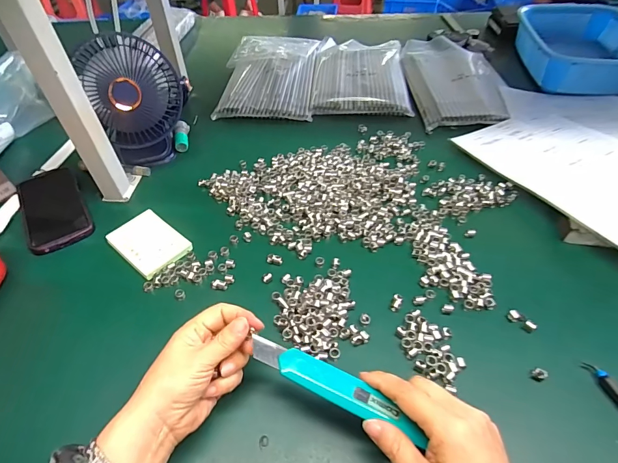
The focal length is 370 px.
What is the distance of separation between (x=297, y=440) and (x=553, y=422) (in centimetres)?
23.7

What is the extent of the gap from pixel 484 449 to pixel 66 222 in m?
0.520

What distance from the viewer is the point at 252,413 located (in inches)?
12.74

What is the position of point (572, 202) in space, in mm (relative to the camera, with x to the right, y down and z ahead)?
(352, -39, 506)

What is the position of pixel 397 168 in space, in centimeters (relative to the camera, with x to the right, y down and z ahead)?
(13.3, -9.7, 56.2)

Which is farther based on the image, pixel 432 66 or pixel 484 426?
pixel 432 66

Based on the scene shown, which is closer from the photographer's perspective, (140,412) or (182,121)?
(140,412)

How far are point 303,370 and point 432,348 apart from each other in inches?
5.64

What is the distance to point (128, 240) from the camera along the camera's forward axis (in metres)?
0.458

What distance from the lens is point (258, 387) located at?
33.8cm

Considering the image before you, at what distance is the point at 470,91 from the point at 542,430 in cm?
58.3

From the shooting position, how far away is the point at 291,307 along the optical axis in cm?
38.6

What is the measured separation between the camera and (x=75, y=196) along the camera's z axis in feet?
1.657

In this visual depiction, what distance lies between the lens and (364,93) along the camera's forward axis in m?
0.716

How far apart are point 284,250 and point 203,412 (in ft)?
0.693

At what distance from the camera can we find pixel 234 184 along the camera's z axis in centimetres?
52.7

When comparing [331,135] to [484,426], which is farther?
[331,135]

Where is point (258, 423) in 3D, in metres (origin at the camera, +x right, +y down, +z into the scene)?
(-0.045, 0.168, 0.319)

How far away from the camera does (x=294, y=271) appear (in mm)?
433

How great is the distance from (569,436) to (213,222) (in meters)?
0.440

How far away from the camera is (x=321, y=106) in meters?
0.688

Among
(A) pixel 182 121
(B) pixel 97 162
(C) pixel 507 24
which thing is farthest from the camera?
(C) pixel 507 24

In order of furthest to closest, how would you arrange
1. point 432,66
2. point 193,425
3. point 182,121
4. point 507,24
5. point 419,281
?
1. point 507,24
2. point 432,66
3. point 182,121
4. point 419,281
5. point 193,425
